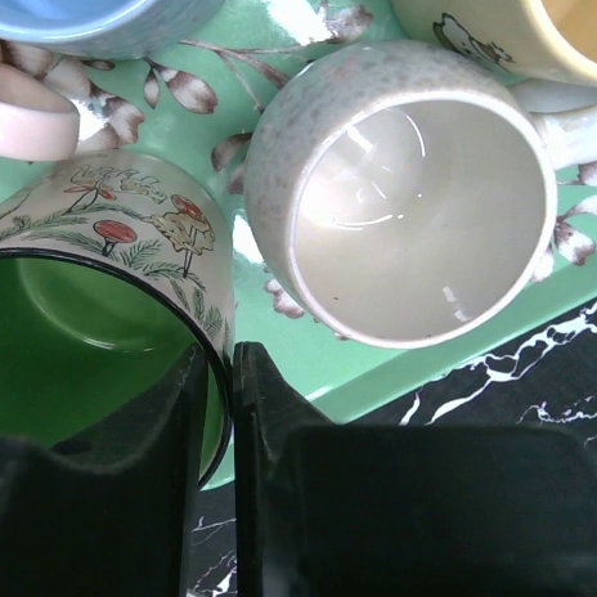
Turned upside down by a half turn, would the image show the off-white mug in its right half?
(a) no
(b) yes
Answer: (a)
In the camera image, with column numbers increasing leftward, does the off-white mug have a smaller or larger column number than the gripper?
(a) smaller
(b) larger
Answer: (a)
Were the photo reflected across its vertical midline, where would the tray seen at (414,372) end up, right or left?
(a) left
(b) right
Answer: (a)
